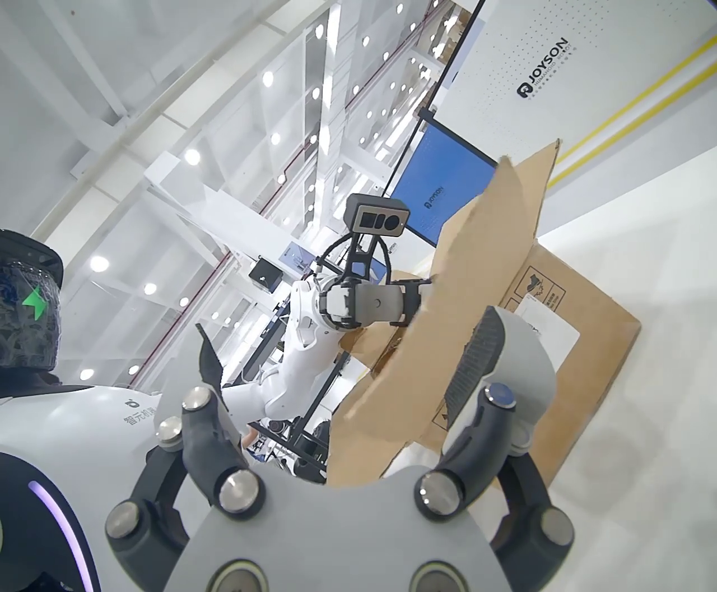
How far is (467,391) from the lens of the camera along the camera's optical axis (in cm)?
8.4

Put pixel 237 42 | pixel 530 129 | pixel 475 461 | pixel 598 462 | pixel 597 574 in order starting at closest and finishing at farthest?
pixel 475 461 < pixel 597 574 < pixel 598 462 < pixel 530 129 < pixel 237 42

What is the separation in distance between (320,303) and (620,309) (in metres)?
0.32

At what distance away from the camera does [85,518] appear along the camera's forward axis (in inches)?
9.61

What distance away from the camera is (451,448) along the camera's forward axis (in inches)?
2.74

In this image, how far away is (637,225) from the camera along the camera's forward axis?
0.34 m

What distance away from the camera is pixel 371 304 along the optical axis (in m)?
0.28

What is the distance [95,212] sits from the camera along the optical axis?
312.7cm

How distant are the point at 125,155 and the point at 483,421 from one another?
4.65 m

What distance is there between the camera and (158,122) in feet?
10.86

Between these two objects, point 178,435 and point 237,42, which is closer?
point 178,435

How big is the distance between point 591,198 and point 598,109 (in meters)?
0.70

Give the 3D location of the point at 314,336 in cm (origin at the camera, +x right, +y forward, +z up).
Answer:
(-5.1, 41.3, -5.6)

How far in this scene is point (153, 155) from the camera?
330.2cm

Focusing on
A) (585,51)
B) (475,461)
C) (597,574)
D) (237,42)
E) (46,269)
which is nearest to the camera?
(475,461)

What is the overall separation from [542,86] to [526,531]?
243.5 cm

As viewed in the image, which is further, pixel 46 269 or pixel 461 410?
pixel 46 269

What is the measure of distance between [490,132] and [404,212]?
2.37 m

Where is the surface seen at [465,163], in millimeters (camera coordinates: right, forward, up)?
(1045, 2299, 1209)

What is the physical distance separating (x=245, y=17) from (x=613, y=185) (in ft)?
15.90

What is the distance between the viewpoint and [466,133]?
2110mm

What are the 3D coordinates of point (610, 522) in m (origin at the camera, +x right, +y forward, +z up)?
(0.229, 0.209, -0.189)

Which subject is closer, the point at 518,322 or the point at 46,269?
the point at 518,322
